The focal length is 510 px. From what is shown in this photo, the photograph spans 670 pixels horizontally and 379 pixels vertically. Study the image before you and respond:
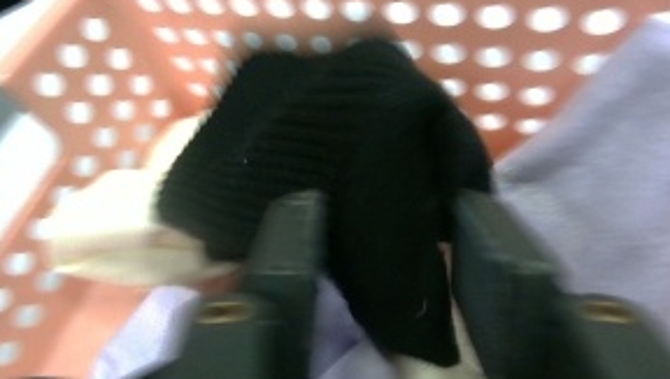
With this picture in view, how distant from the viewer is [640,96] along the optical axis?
0.134 meters

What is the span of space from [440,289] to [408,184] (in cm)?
2.5

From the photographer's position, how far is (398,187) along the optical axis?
0.356 feet

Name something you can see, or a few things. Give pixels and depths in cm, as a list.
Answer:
- black knit cloth (343, 147): 11.2 cm

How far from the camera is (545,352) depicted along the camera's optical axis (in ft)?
0.247

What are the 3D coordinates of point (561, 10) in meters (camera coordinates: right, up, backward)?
(0.065, 0.051, -0.144)

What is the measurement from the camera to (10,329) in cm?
18.6

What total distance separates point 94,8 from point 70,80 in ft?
0.099

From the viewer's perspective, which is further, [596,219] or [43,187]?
[43,187]

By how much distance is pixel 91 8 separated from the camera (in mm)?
201

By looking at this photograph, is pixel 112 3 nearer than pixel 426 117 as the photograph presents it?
No

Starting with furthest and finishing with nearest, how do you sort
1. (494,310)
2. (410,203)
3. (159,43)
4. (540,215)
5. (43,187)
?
(159,43)
(43,187)
(540,215)
(410,203)
(494,310)

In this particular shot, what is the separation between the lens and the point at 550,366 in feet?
0.241

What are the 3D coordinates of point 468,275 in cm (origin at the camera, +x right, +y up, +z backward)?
(2.6, -1.6, -9.5)

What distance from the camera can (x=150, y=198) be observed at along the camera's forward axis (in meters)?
0.177

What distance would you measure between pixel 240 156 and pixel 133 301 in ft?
0.340

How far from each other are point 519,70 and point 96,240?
152mm

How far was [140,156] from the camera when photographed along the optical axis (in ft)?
0.756
